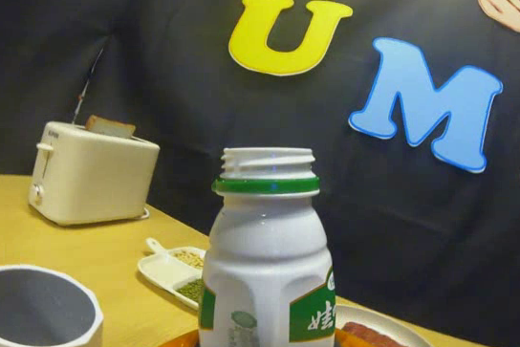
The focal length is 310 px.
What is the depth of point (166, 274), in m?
0.36
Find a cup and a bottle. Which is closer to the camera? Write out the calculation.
Cup: at (32, 314), depth: about 11.9 cm
Bottle: at (267, 317), depth: about 9.6 cm
Comparison: 9.6 < 11.9
Answer: bottle
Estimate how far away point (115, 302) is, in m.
0.28
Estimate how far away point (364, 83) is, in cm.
63.3
